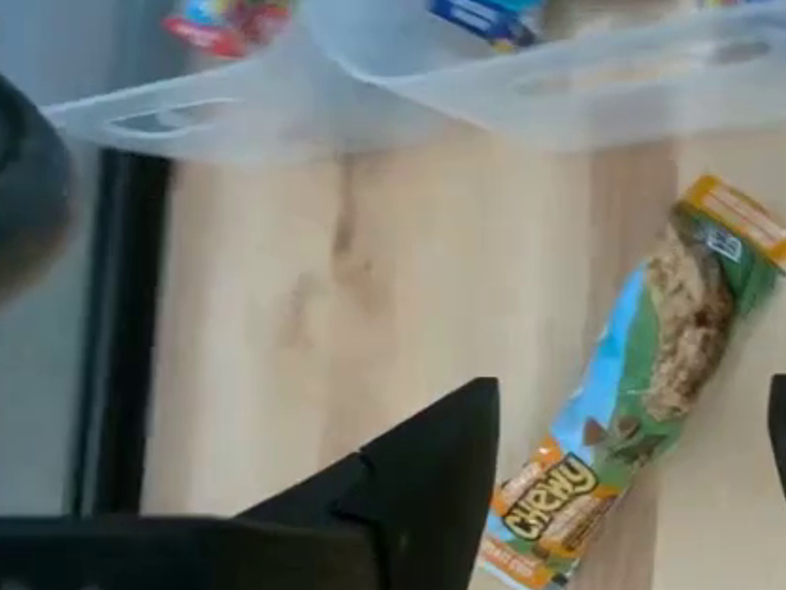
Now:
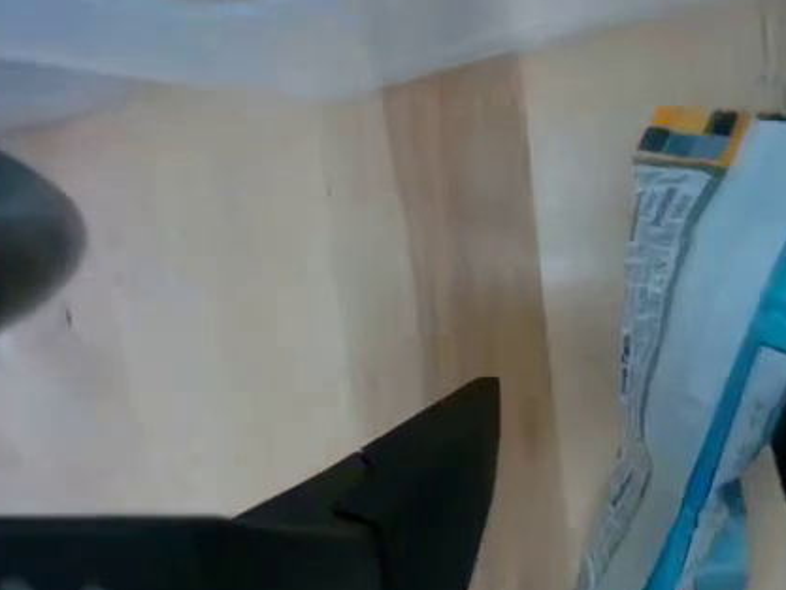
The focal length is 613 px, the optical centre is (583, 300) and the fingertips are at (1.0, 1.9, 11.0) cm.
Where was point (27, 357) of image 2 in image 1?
[337, 285]
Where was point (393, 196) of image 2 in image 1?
[586, 217]
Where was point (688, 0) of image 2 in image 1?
[785, 121]
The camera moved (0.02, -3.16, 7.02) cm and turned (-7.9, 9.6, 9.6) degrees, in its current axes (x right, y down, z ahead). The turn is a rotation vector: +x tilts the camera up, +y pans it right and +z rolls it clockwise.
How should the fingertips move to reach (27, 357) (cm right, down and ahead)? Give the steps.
Same point in image 1: (337, 285)
Lens distortion: small
Without the rotation = (337, 285) rotated by (7.9, -9.6, -9.6) degrees = (199, 249)
Parallax in x = 199 - 27 = 172 px
Pixels from centre = 199 - 583 = -384 px
Depth = (focal length · move right - pixels from centre · move ahead) / parallax = (613 · 0.02 - (-384) · 7.02) / 172 = (12.26 - (-2695.68)) / 172 = 2707.94 / 172 = 15.7 cm
Right of the camera ≈ -14.5 cm
Down from the camera ≈ 1.5 cm
Offset = (right, down, depth) - fingertips = (-14.5, 1.5, 15.7) - (1.0, 1.9, 11.0) = (-15.5, -0.4, 4.7) cm
If I closed now, would that point be between the fingertips? no
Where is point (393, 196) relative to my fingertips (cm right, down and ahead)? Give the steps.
Same point in image 1: (586, 217)
Lens distortion: small
Without the rotation = (586, 217) rotated by (7.9, -9.6, -9.6) degrees = (459, 136)
Parallax in x = 459 - 393 = 66 px
Pixels from centre = 459 - 583 = -124 px
Depth = (focal length · move right - pixels from centre · move ahead) / parallax = (613 · 0.02 - (-124) · 7.02) / 66 = (12.26 - (-870.48)) / 66 = 882.74 / 66 = 13.4 cm
Right of the camera = (x - centre x) · depth / focal length = (393 - 583) · 13.4 / 613 = -4.2 cm
Down from the camera = (y - centre y) · depth / focal length = (196 - 300) · 13.4 / 613 = -2.3 cm
Offset = (right, down, depth) - fingertips = (-4.2, -2.3, 13.4) - (1.0, 1.9, 11.0) = (-5.2, -4.2, 2.4) cm
If I closed now, would that point be between the fingertips? no
